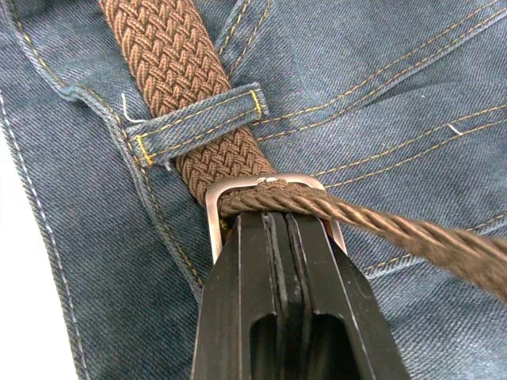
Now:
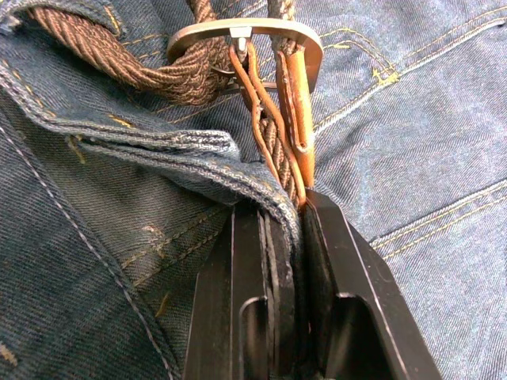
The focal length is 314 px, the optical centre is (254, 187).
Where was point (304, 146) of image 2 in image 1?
moved
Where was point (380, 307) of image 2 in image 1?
on the gripper
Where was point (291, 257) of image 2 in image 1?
on the gripper
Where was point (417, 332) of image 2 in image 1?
on the gripper
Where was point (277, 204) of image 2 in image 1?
moved
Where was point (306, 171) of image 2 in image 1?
moved
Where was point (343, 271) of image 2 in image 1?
on the gripper
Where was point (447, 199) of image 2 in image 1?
out of view
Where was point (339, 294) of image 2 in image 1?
on the gripper
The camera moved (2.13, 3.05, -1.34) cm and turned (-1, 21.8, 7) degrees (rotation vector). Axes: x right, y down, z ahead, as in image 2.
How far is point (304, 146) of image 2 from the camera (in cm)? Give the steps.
In image 1: it moved, so can't triangulate
Estimated depth ≈ 8.5 cm
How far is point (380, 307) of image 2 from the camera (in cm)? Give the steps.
In image 1: it moves with the camera, so can't triangulate
Estimated depth ≈ 5.7 cm
